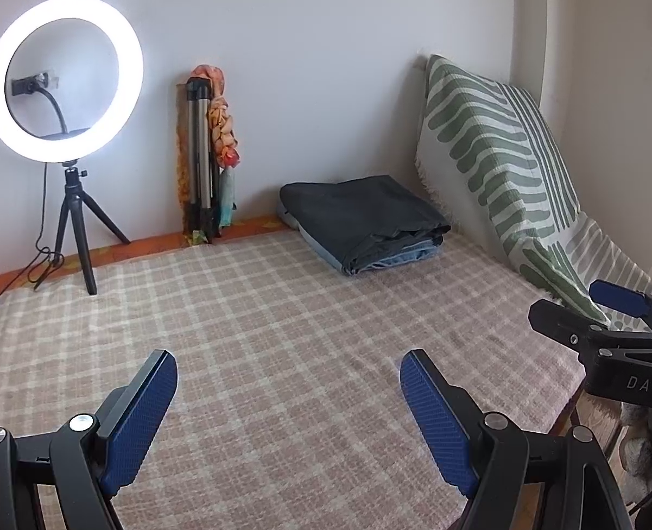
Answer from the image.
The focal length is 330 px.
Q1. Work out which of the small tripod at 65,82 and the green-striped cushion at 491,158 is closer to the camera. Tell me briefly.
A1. That's the small tripod.

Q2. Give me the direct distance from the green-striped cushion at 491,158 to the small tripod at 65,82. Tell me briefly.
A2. My estimate is 0.827 m.

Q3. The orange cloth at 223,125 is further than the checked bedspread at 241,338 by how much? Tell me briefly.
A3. Close to 0.068 m.

